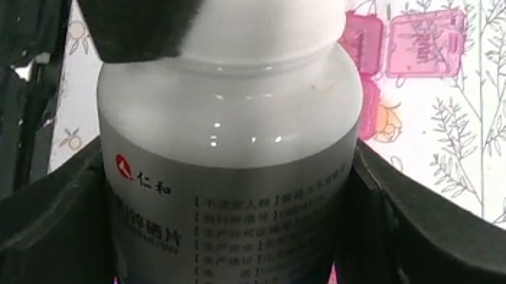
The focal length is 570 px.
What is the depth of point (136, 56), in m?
0.083
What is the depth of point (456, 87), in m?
0.275
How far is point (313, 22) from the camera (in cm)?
8.7
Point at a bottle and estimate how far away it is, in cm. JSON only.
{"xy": [228, 139], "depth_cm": 9.0}
